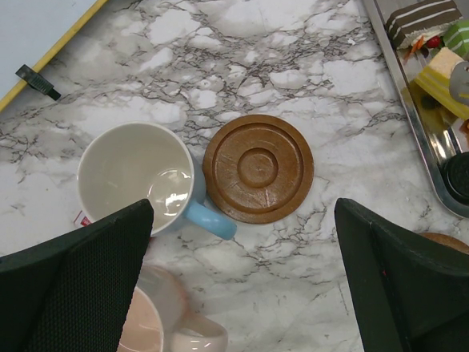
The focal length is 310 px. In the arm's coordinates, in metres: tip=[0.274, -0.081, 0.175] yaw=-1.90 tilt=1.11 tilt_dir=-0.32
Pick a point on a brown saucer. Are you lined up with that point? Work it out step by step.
Brown saucer: at (258, 158)
Where the gripper would land, going straight down: (255, 224)
Offset right in the image ≈ 0.004 m
Offset up in the image ≈ 0.066 m
Image right, in the arm's axes = (cos(yaw), sin(yaw)) = (cos(-1.90), sin(-1.90)) = (-0.323, -0.946)
Image up, in the arm's axes = (-sin(yaw), cos(yaw)) = (0.946, -0.323)
Move = offset right × image right + offset up × image up = 0.004 × (-0.323, -0.946) + 0.066 × (0.946, -0.323) = (0.061, -0.025) m
New position = tip + move = (0.274, -0.081) + (0.061, -0.025) = (0.335, -0.106) m
Distance to move = √(0.061² + (-0.025)²) = 0.066 m
Lined up (within 0.02 m)? 0.066 ≥ 0.02, so no
